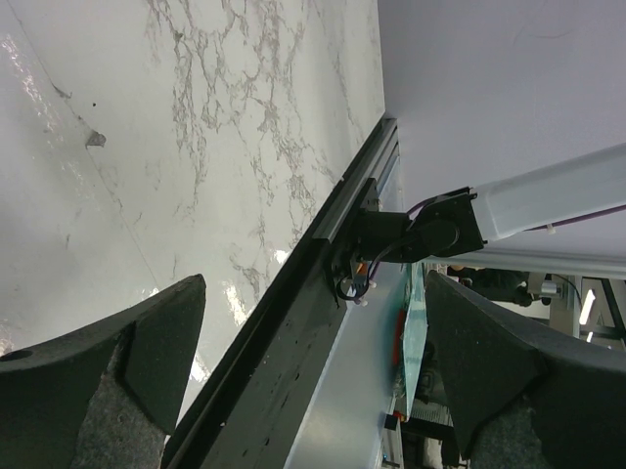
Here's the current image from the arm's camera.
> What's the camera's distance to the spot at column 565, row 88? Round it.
Around 58 cm
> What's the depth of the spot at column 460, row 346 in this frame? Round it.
Around 11 cm
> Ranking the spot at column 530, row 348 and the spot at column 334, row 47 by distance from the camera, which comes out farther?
The spot at column 334, row 47
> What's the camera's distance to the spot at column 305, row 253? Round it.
Around 39 cm
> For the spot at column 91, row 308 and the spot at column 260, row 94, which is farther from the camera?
The spot at column 260, row 94
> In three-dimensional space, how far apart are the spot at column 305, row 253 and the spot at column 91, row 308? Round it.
Around 24 cm
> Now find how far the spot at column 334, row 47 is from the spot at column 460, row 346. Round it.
Around 36 cm
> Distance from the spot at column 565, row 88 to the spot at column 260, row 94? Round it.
Around 53 cm
